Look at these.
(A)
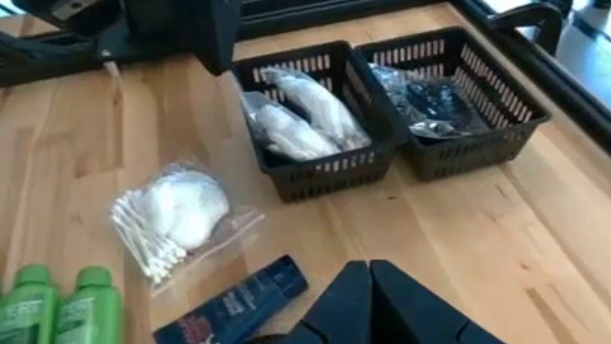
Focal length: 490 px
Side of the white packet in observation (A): left.
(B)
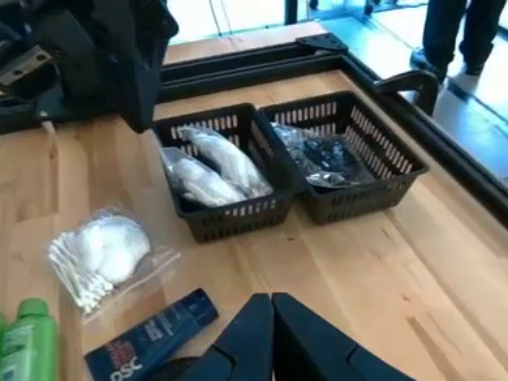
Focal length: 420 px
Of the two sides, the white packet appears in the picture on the left.
